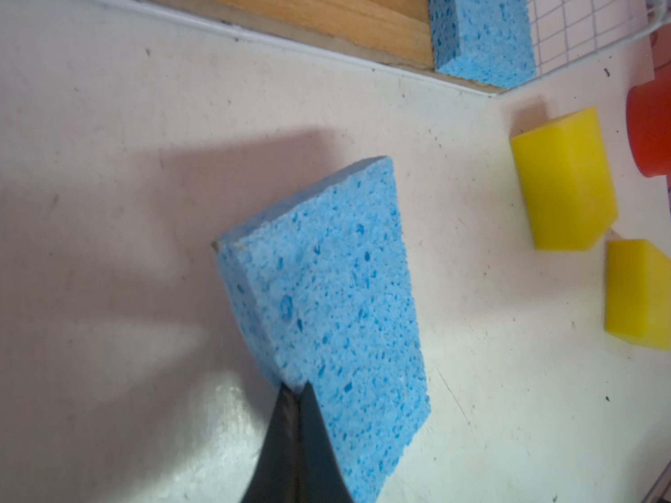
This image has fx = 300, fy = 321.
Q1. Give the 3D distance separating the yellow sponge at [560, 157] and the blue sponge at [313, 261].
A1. 21.7 cm.

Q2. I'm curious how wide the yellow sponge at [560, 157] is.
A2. 6.8 cm.

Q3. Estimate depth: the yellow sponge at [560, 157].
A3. 20.4 cm.

